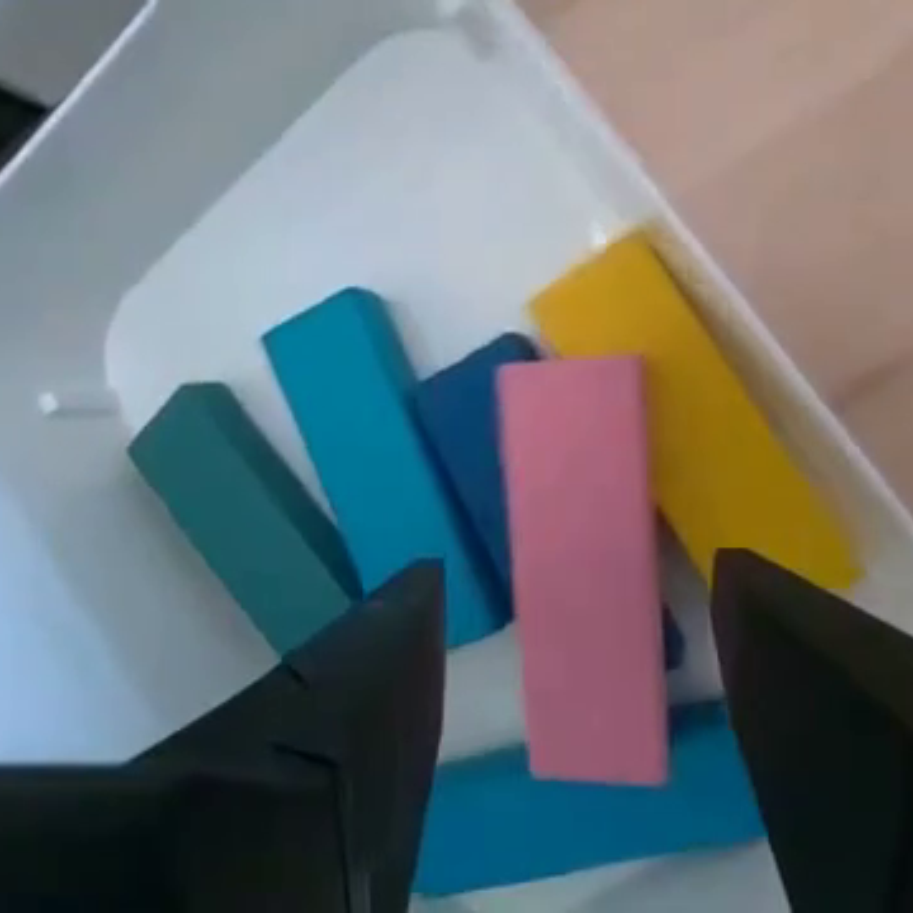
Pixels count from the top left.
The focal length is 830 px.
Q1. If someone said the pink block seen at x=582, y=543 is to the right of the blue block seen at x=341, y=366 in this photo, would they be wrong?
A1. no

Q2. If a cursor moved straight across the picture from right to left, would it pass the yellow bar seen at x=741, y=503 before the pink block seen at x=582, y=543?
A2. yes

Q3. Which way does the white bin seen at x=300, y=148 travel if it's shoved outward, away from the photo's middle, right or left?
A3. left

